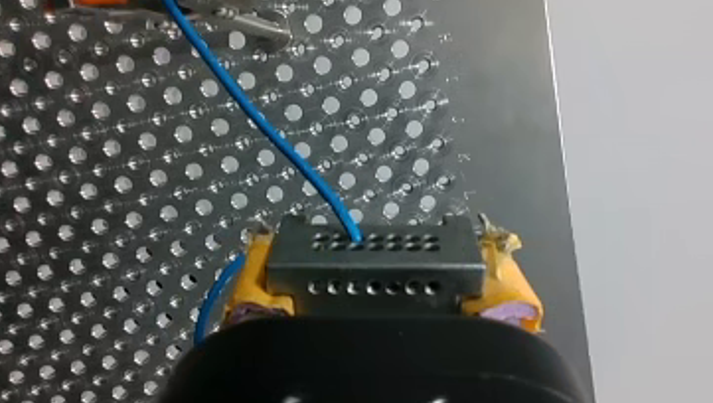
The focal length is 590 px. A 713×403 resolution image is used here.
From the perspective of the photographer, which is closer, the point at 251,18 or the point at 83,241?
the point at 251,18

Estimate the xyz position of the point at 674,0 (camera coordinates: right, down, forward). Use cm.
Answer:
(15.8, -9.9, 29.4)

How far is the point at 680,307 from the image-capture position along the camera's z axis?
326 mm

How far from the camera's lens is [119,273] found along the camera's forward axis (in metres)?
0.34

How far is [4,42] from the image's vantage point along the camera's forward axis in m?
0.32

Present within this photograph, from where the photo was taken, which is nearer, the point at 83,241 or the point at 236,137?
the point at 236,137

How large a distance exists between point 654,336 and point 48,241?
1.142ft

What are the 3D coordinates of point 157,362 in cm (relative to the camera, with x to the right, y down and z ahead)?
(-11.8, 9.5, 35.1)

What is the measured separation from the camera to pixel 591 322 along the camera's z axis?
331mm

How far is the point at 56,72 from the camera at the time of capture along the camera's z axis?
12.56 inches

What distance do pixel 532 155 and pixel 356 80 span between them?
0.10 m

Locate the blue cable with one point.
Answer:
(253, 115)

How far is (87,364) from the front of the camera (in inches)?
13.98

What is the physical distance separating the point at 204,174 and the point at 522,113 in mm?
171

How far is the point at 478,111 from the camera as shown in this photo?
0.995ft

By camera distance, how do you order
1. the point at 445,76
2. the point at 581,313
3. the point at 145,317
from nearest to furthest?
the point at 445,76
the point at 581,313
the point at 145,317

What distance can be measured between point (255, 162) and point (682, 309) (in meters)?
0.25

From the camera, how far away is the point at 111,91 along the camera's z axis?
31.9cm
